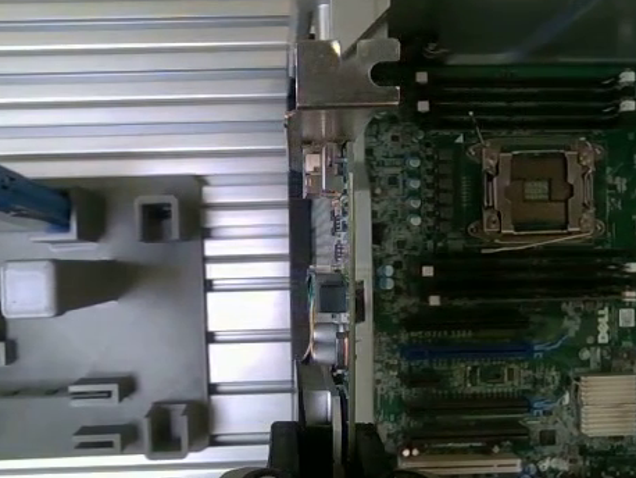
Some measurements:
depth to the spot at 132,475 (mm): 399
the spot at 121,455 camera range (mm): 399
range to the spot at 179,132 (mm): 412
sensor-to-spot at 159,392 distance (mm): 398
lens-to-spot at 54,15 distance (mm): 409
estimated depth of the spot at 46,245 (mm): 393
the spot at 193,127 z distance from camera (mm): 413
